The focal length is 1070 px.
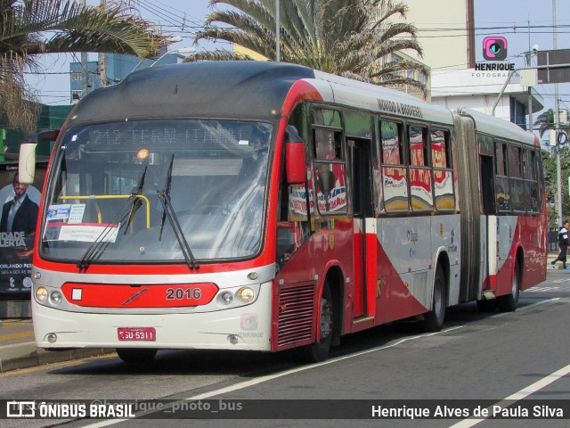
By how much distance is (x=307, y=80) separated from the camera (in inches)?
476

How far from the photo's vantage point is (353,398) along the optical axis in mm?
9500

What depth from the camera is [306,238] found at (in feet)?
37.9

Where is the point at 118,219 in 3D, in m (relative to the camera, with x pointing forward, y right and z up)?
(10.91, -1.70, -0.06)

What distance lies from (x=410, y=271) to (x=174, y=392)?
234 inches

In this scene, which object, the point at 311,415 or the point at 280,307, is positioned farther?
the point at 280,307

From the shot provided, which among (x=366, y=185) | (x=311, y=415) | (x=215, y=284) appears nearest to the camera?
(x=311, y=415)

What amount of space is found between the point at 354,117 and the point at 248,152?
9.09ft

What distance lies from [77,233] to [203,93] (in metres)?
2.00

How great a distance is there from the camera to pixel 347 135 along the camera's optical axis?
43.1ft

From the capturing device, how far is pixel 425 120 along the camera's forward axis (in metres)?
16.2

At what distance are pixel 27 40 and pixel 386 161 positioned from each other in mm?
6078

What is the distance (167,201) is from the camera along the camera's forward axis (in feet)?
35.6

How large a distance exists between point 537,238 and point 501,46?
11819 millimetres

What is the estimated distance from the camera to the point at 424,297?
15703 millimetres

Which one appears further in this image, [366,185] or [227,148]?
[366,185]

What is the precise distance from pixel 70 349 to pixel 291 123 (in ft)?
11.5

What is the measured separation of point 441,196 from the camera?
652 inches

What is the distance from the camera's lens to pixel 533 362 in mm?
12211

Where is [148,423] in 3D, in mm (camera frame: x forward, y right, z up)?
(8273, -1055, -1619)

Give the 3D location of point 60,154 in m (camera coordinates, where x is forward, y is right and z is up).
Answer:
(11.47, -2.41, 0.63)

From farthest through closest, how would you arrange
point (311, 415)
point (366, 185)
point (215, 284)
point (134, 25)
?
point (134, 25) > point (366, 185) > point (215, 284) > point (311, 415)

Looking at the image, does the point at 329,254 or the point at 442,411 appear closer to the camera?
the point at 442,411
